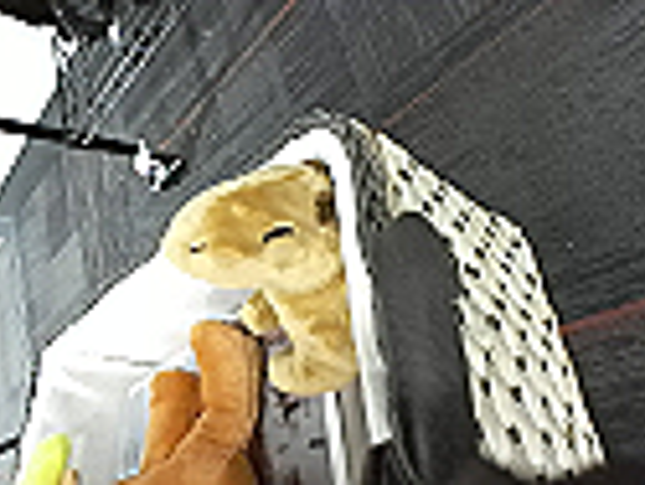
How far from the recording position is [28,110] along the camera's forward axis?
127.3 centimetres

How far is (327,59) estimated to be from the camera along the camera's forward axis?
0.693 meters

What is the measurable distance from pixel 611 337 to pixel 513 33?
1.135 feet

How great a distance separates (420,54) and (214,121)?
0.458 m

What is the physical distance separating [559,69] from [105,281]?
1.117 metres

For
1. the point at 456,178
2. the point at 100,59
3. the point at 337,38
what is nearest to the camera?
the point at 456,178

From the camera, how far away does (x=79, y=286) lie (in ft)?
4.247

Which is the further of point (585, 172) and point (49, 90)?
point (49, 90)

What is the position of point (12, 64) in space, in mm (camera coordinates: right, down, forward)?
(-753, -434, 1133)

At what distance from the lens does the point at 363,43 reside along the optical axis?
0.648 metres

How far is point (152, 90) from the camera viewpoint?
3.487 ft

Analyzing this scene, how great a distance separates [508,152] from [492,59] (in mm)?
114

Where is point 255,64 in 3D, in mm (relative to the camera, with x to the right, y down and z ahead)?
(-118, -317, 812)

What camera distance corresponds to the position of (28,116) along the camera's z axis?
1.288 metres

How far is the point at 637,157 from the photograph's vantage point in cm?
41.5

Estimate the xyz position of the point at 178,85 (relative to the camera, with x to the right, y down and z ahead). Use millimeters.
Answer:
(-308, -338, 984)

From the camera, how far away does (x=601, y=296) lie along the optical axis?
1.413 feet

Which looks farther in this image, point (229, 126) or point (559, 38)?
point (229, 126)

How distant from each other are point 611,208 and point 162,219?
855 millimetres

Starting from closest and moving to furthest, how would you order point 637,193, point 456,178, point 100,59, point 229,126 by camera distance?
point 637,193 < point 456,178 < point 229,126 < point 100,59

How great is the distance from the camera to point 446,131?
0.553 meters

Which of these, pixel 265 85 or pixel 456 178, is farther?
pixel 265 85

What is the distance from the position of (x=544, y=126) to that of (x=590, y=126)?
0.150ft
